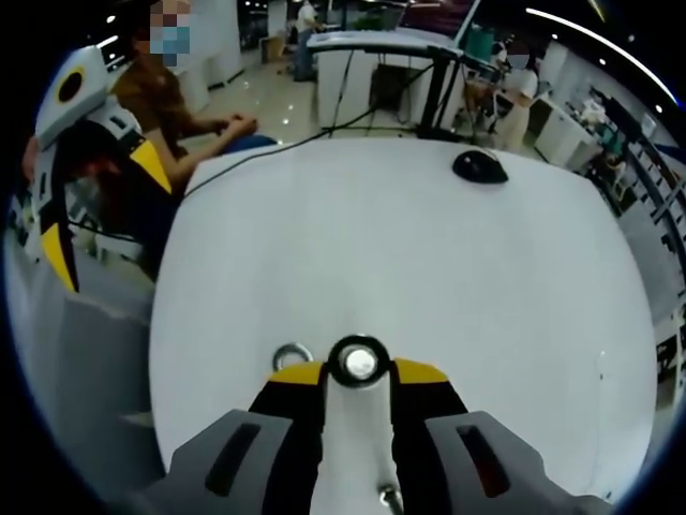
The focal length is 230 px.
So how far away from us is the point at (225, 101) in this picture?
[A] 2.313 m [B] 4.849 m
A
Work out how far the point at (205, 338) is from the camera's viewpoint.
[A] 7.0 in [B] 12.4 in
A
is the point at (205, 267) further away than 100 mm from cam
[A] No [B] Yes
B
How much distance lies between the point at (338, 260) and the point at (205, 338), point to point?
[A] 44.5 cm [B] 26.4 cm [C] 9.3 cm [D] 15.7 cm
D
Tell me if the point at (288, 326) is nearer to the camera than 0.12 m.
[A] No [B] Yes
A
